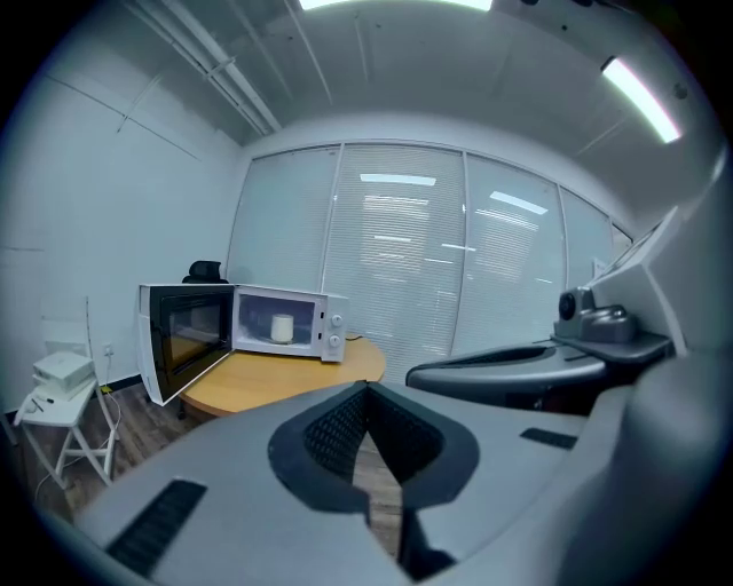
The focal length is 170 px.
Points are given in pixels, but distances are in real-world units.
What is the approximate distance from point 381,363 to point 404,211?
1.170 m

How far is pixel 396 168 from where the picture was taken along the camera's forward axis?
1320 millimetres

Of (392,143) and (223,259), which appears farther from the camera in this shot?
(223,259)

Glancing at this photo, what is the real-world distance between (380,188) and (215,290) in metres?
1.404

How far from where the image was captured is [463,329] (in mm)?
1227

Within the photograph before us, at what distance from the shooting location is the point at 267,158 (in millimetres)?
1533

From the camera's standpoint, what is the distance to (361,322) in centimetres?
136.1

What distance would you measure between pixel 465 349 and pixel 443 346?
183 millimetres

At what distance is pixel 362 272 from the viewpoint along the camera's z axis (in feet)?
4.470

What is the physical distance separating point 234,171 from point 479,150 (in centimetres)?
273.8

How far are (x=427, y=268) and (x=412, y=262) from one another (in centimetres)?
12.3

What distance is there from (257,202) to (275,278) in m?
0.900

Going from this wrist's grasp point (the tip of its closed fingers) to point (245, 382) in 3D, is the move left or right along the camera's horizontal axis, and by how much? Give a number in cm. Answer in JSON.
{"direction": "left", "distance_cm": 34.9}

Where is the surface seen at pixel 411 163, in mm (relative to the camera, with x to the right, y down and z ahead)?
(399, -1169, 1299)

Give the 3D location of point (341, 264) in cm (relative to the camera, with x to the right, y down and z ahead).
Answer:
(-20.4, -23.7, 138.6)

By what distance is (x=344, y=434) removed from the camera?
0.245ft

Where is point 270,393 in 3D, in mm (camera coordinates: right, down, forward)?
(-254, 263, 386)

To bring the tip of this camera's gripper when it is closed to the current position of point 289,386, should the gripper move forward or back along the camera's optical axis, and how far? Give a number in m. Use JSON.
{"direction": "forward", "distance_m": 0.327}

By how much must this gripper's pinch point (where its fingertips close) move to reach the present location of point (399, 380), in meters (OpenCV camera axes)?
(0.253, 0.651, 1.195)

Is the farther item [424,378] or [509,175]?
[509,175]

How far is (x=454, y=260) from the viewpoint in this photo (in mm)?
1249

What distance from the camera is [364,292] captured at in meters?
1.358

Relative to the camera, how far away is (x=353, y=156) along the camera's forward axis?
137.5 centimetres

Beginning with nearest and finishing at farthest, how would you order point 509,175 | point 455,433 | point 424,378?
1. point 455,433
2. point 424,378
3. point 509,175

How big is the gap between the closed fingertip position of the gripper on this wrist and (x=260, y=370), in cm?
55.1

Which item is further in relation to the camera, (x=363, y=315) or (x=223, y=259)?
(x=223, y=259)

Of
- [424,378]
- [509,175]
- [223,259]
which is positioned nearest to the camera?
[424,378]
